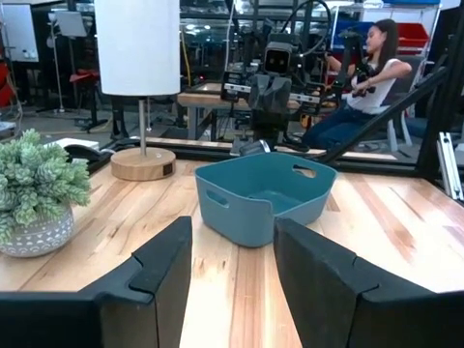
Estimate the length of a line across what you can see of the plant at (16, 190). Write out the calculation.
Actual span ≈ 8.9 cm
Opposite edges: (2, 143), (26, 224)
Apparent span = √((26 − 2)² + (224 − 143)²) = 84 px
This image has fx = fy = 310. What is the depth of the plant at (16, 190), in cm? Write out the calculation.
Distance = focal length × actual span ÷ apparent span = 310 × 8.9 ÷ 84 = 32.8 cm
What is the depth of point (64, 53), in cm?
359.2
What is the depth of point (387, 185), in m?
0.590
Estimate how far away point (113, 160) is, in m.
0.581
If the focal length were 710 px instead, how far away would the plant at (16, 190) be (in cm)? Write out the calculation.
Distance = focal length × actual span ÷ apparent span = 710 × 8.9 ÷ 84 = 75.2 cm
